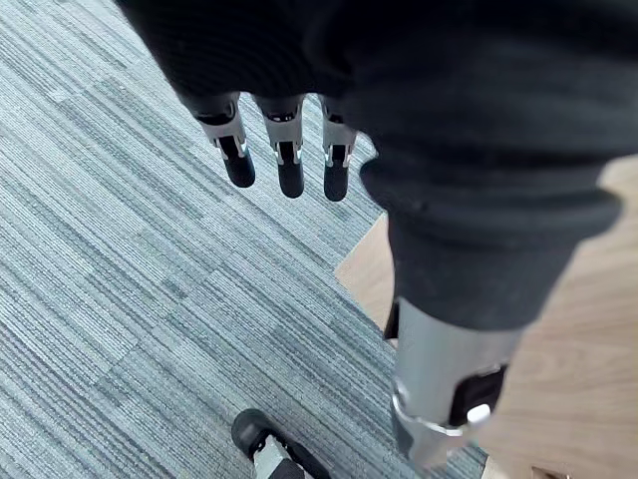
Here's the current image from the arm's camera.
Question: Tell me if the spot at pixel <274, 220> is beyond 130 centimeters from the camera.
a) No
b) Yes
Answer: a) No

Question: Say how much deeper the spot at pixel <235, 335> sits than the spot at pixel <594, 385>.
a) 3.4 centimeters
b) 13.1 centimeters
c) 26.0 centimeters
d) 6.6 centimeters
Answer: c) 26.0 centimeters

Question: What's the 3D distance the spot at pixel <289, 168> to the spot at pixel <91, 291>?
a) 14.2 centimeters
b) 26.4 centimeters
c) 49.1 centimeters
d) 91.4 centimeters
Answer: c) 49.1 centimeters

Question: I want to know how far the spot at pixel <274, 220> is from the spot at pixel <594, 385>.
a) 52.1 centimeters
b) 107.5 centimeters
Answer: a) 52.1 centimeters

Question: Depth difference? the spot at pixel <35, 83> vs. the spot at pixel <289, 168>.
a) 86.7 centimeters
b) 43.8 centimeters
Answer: b) 43.8 centimeters

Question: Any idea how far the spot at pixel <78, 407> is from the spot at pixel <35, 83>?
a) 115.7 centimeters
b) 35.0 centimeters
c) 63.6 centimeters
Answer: c) 63.6 centimeters

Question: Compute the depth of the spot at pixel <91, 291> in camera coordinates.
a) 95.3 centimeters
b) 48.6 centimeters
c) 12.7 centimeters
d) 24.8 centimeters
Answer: b) 48.6 centimeters

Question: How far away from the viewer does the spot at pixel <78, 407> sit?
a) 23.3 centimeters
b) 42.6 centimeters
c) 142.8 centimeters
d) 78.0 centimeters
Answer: b) 42.6 centimeters

